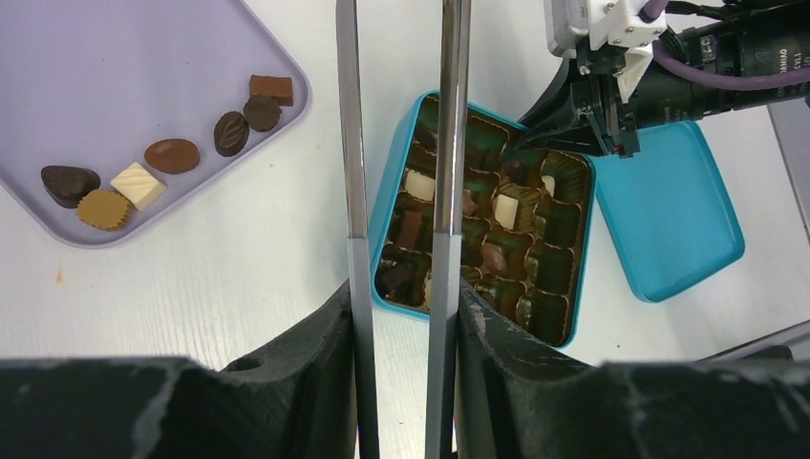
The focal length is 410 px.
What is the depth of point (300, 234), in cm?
34.3
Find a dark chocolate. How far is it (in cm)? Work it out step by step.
Position in the image: (69, 181)
Opposite edges: (70, 166), (70, 207)
Span in pixels = 207 − 166 = 41 px
Physical span ≈ 2.8 cm
Distance from the camera = focal length × physical span / span in pixels = 410 × 2.8 / 41 = 28.0 cm
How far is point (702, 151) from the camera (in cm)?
51.1
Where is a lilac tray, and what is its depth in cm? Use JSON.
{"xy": [125, 71], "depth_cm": 31.8}
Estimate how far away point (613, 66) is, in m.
0.23
